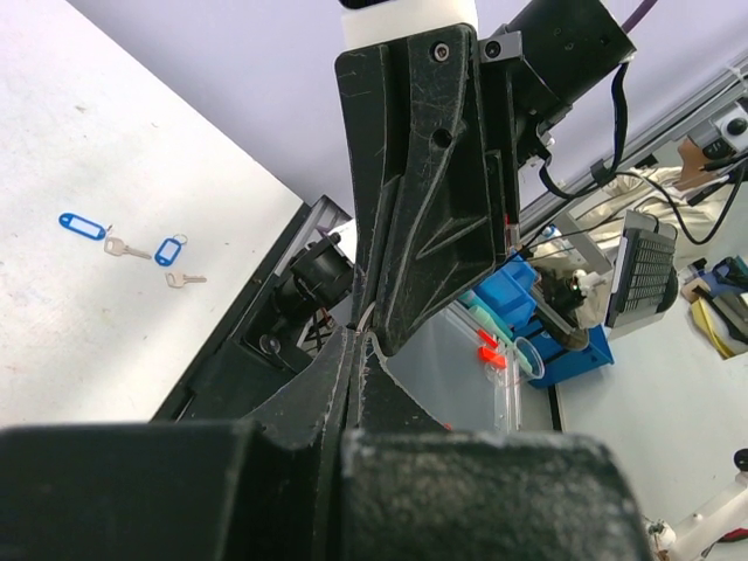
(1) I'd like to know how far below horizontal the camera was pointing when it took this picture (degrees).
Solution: 34
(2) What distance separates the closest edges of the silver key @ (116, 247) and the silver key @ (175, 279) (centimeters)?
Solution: 3
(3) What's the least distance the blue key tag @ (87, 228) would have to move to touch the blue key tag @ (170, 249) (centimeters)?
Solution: 6
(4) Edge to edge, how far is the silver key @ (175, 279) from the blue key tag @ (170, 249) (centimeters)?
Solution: 1
